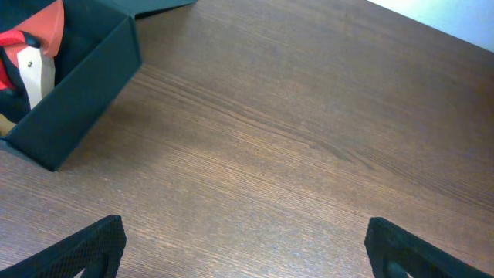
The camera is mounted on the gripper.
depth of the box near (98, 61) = 0.267 meters
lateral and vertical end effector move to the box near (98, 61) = left by 0.159 meters, then up by 0.035 meters
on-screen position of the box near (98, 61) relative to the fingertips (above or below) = above
